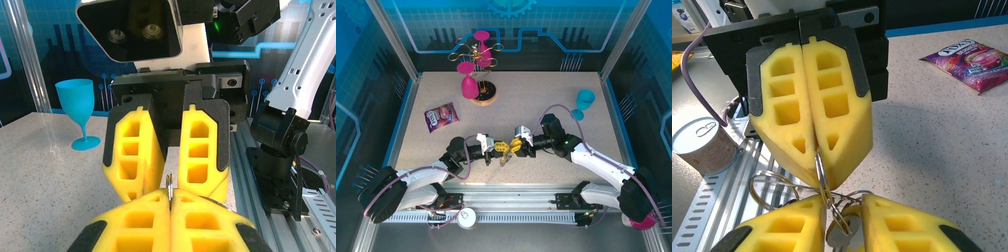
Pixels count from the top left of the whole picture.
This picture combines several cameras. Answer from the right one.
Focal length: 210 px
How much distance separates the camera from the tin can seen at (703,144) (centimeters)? 29.9 centimeters.
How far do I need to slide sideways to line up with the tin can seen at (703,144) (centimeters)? 20.4 centimeters to the left.
